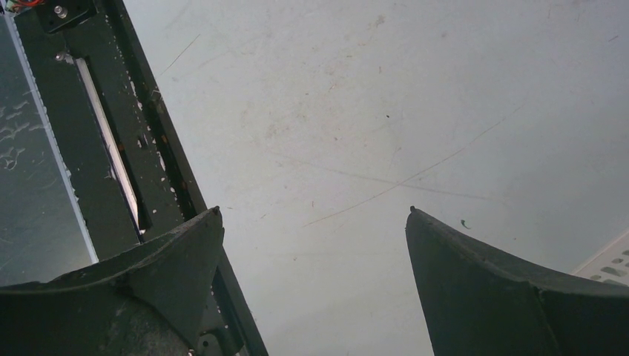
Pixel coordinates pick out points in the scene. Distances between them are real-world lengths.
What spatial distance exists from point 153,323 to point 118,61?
40.8 centimetres

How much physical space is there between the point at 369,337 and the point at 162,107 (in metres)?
0.354

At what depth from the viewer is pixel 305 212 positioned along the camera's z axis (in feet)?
1.159

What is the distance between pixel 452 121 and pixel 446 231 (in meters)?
0.260

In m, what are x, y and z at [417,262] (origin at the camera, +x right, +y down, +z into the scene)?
(0.041, 0.034, 0.130)

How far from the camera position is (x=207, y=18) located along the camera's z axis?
0.379 m

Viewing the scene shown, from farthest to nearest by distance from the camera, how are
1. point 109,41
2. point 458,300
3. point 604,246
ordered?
point 109,41 > point 604,246 > point 458,300

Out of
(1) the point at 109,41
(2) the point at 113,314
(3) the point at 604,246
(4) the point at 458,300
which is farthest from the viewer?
(1) the point at 109,41

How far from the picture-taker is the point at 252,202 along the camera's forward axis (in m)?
0.362

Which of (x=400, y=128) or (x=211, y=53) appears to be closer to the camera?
(x=400, y=128)

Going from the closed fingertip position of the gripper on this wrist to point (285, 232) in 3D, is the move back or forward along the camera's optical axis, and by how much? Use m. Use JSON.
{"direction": "forward", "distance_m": 0.206}

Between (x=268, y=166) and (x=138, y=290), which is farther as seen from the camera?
(x=268, y=166)

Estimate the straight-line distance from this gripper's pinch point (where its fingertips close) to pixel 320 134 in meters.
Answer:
0.216

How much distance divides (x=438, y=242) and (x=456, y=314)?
0.023m

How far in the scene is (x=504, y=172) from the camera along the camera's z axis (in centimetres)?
32.8

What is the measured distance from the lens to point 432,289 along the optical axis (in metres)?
0.114

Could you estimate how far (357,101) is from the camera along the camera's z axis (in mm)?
352

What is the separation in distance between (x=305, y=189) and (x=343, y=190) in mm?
42

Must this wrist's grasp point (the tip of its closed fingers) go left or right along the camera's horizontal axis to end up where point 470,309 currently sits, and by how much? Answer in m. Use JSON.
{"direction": "right", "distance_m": 0.043}

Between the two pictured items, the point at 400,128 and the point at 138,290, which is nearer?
the point at 138,290

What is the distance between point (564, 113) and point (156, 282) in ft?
1.285

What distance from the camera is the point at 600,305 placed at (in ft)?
0.155

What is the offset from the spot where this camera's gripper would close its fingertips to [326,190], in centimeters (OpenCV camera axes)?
(1.2, -0.3, 20.2)

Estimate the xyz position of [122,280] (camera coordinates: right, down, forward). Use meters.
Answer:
(-0.044, 0.023, 0.071)

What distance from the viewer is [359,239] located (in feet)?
1.130

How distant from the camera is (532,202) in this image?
323mm

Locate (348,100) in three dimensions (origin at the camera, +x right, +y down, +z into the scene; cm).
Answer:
(3.4, -8.6, 35.3)
